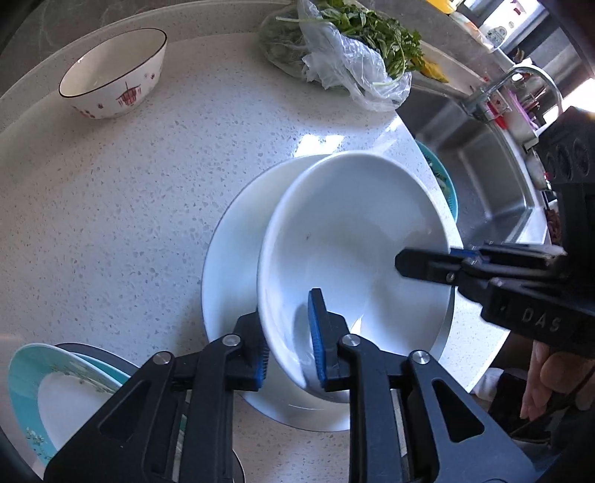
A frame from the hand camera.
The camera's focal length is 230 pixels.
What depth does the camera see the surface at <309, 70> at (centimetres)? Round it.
15
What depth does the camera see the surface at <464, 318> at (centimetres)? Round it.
16
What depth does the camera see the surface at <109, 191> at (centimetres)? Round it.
11
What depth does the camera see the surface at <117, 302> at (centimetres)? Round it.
10
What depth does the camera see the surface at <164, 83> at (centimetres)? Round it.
14
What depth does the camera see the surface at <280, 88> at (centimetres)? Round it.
16
